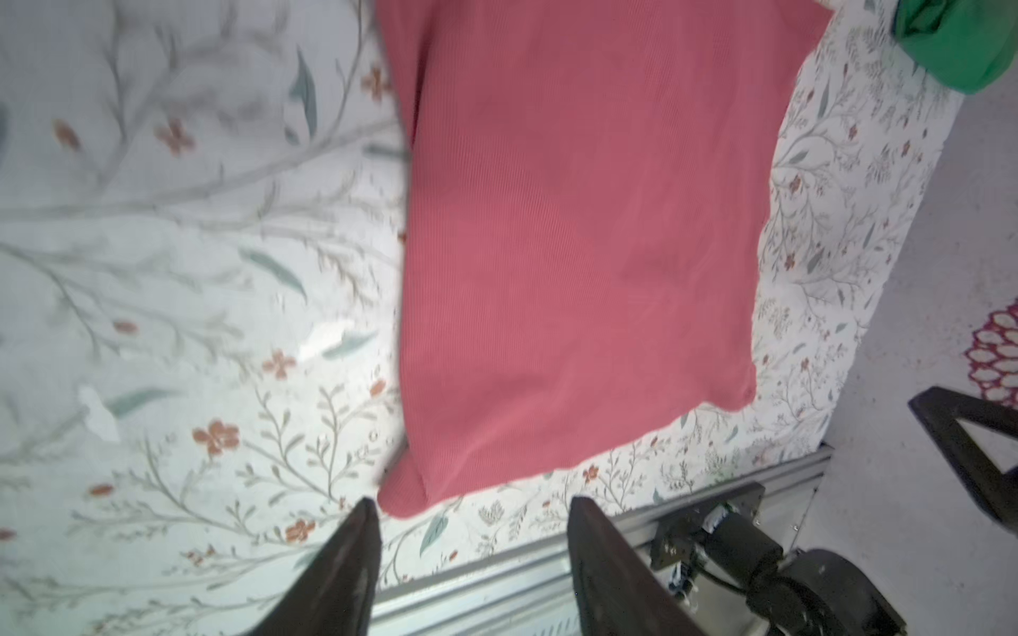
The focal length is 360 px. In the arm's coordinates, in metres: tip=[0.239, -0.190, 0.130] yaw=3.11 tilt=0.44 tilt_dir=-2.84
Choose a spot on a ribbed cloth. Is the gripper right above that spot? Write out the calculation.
Ribbed cloth: at (591, 117)
Spot straight below the gripper: (387, 342)
Offset right in the image ~ 0.129 m
Offset up in the image ~ 0.115 m
Image right, in the arm's axes = (cos(yaw), sin(yaw)) = (cos(3.11), sin(3.11)) = (-1.000, 0.032)
Image up, in the arm's axes = (-sin(yaw), cos(yaw)) = (-0.032, -1.000)
Move = offset right * image right + offset up * image up = 0.129 * (-1.000, 0.032) + 0.115 * (-0.032, -1.000) = (-0.133, -0.111) m
Goal = tip + move = (0.239, -0.190) + (-0.133, -0.111) = (0.106, -0.301) m
Distance to move = sqrt((-0.133)**2 + (-0.111)**2) = 0.173 m
Lined up (within 0.02 m)? 0.173 >= 0.02, so no
